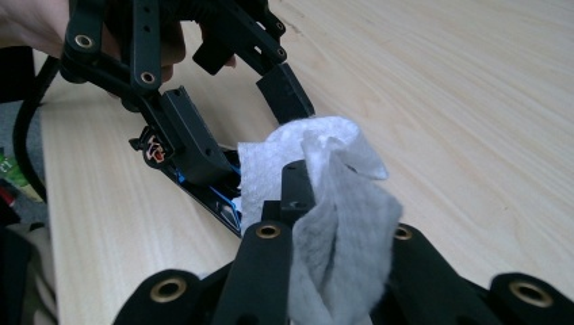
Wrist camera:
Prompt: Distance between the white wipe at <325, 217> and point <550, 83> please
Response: 11.8 in.

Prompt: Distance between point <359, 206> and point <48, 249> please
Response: 13.6 in.

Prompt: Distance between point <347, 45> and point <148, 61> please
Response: 9.5 in.

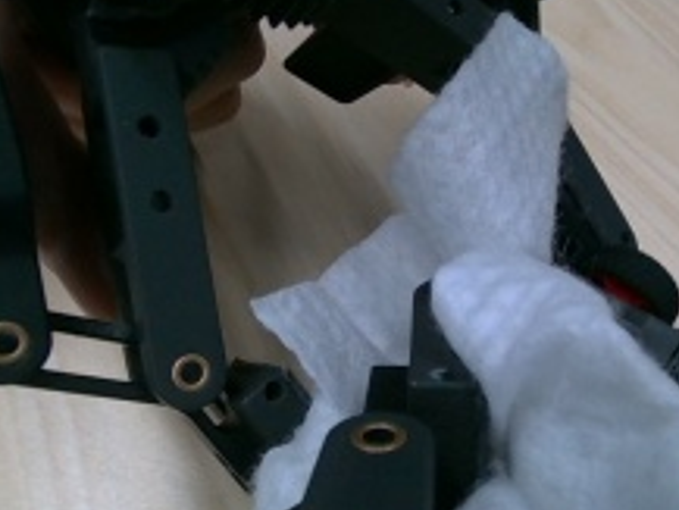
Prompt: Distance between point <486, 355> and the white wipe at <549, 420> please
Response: 0.4 in.

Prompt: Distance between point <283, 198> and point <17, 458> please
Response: 3.4 in.

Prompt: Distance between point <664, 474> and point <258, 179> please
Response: 5.8 in.

